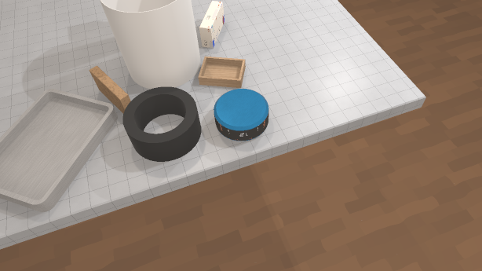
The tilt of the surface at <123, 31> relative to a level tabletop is 90°.
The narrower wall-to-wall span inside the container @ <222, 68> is 1.8 inches.
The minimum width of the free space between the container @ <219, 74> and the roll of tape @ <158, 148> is 2.3 inches.
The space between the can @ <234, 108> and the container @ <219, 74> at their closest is 1.2 inches.
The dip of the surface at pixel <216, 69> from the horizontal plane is 0°.
